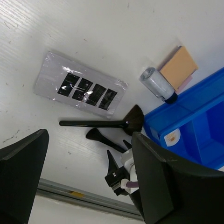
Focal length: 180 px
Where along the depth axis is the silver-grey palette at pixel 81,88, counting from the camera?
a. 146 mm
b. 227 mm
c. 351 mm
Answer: c
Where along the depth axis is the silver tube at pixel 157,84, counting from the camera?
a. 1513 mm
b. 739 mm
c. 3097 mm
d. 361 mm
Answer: d
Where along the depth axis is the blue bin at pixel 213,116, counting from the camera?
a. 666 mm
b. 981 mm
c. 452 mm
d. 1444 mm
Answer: c
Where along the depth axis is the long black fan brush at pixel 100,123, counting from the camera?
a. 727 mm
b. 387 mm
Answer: b
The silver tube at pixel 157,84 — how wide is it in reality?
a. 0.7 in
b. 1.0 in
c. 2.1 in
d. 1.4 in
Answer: d
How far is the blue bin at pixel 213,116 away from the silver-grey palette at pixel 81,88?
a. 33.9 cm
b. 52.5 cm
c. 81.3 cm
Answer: a
